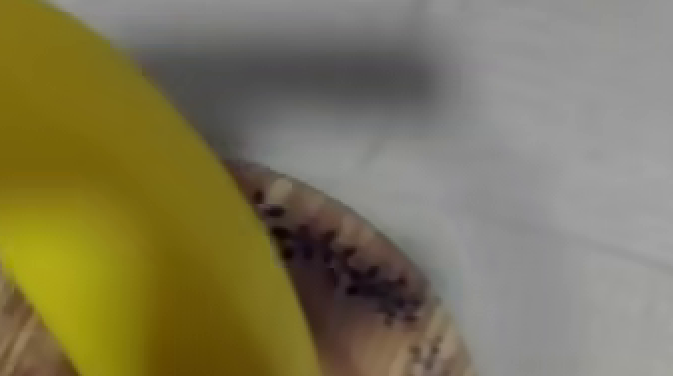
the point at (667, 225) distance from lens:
0.37 m.
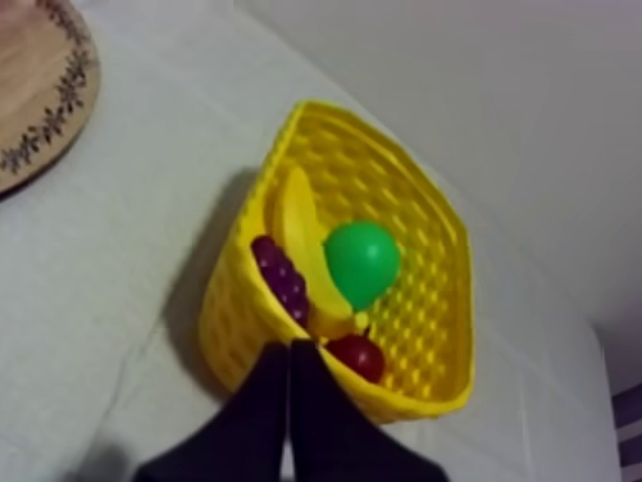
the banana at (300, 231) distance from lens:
0.37 m.
